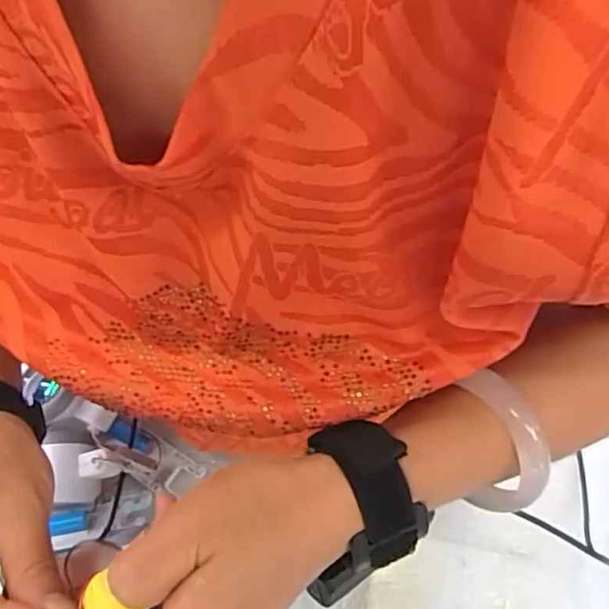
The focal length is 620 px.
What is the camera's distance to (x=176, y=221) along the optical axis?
235 mm

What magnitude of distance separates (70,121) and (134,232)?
0.04m

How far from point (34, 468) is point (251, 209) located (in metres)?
0.14

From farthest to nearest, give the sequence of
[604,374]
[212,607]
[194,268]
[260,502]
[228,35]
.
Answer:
[604,374] > [194,268] > [260,502] > [212,607] > [228,35]

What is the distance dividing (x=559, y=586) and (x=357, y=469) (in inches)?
11.94

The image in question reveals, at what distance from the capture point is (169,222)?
0.771 feet

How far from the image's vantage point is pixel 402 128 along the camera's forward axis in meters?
0.18

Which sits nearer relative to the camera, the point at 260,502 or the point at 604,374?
the point at 260,502

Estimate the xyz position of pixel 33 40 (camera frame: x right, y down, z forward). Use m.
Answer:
(-0.077, -0.073, 0.185)

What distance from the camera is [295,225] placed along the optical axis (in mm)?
198

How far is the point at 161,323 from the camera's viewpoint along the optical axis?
25.3 cm

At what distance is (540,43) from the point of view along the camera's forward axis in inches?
5.90

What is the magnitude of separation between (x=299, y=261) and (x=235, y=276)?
0.090 feet

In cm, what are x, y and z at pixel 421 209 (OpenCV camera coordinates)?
(3.6, -2.8, 20.5)

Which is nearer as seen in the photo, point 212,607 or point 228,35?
point 228,35

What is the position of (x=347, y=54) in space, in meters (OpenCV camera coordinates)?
(0.009, -0.058, 0.161)

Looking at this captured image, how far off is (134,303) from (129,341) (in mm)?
20

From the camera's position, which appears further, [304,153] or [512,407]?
[512,407]

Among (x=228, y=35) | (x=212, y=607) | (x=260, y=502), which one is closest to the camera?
(x=228, y=35)

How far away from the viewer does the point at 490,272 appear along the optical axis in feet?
0.62

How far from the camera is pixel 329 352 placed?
247 mm

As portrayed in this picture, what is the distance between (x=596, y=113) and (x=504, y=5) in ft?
0.11

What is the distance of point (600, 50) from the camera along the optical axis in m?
0.16
